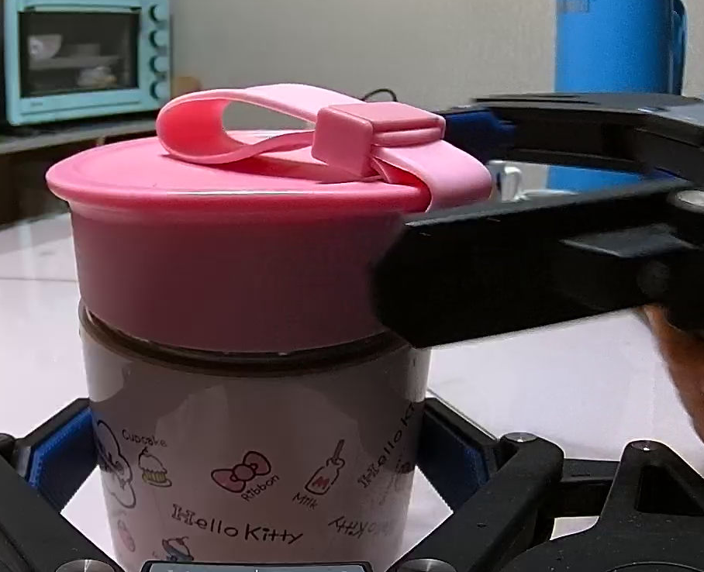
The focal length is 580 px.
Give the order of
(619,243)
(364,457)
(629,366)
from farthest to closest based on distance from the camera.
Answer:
1. (629,366)
2. (364,457)
3. (619,243)

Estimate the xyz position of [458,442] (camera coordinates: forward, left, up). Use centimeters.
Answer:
(10.9, -2.1, -3.0)

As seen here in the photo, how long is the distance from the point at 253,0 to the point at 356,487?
1.24m

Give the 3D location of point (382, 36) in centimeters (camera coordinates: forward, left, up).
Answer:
(103.7, -7.0, 47.2)

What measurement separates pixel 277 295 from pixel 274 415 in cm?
2.0

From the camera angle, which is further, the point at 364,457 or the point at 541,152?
the point at 541,152

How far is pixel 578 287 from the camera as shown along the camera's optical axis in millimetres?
79

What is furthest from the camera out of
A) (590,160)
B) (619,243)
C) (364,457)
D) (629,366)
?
(629,366)

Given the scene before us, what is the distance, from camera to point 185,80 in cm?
127.9

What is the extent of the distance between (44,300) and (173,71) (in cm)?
107.0

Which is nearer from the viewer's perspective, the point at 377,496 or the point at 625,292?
the point at 625,292

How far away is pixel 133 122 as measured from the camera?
46.82 inches

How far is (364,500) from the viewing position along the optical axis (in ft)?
0.35

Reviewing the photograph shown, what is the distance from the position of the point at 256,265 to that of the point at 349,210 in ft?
0.05

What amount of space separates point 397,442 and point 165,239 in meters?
0.06

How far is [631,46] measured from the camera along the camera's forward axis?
437 millimetres

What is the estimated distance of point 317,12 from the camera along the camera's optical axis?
1.08 meters

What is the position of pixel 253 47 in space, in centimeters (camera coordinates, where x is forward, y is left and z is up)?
(117.1, 20.2, 51.5)

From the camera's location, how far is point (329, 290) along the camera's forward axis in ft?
0.28

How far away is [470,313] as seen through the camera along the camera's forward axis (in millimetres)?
83

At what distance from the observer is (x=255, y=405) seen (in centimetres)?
8.9

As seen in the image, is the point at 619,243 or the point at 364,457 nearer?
the point at 619,243

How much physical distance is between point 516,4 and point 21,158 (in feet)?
3.45
